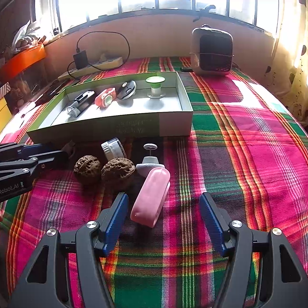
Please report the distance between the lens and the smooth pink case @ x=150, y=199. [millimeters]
104 mm

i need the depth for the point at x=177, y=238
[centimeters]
10.2 cm

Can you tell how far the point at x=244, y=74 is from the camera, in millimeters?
372 mm

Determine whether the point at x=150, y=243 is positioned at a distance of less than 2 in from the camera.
no

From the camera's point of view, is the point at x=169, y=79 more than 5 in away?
yes

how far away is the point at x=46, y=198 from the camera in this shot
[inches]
5.2 in

